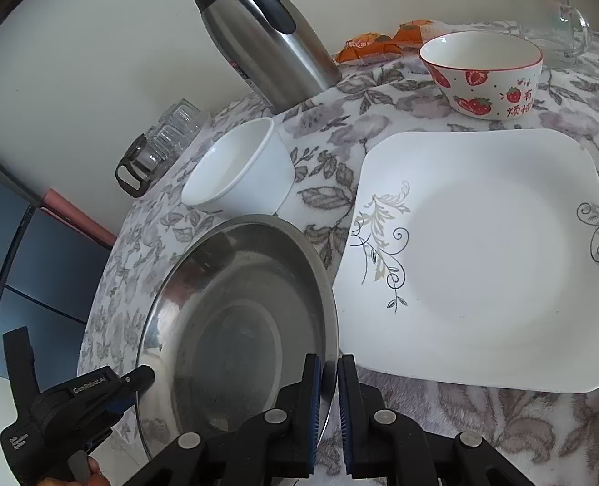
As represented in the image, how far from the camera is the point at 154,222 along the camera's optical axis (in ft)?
1.54

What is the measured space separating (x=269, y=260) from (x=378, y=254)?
3.16 inches

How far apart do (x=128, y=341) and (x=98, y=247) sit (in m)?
1.26

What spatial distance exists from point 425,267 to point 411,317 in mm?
33

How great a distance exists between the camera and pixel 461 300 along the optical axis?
132mm

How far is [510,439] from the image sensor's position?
8.0 centimetres

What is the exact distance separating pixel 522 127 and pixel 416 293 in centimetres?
17.9

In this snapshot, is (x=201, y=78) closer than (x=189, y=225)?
No

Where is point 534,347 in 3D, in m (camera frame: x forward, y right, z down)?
(0.092, 0.113, 0.046)

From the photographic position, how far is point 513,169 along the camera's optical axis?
0.474 feet

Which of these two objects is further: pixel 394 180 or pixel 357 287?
pixel 394 180

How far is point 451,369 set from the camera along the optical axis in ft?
0.34

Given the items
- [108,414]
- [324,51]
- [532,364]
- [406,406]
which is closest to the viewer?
[532,364]

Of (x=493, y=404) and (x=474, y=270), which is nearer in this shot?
(x=493, y=404)

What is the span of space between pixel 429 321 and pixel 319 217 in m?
0.13

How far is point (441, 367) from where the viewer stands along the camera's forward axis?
106mm

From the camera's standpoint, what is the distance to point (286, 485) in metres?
0.09

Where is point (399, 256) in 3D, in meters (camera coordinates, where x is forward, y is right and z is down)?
(0.167, 0.062, 0.007)

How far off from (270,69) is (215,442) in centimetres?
40.0

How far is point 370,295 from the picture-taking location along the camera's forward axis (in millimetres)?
150

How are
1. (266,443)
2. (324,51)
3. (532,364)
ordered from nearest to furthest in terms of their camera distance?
(266,443)
(532,364)
(324,51)

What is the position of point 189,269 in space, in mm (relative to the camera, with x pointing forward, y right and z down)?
(241, -101, 22)

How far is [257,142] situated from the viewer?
290 mm
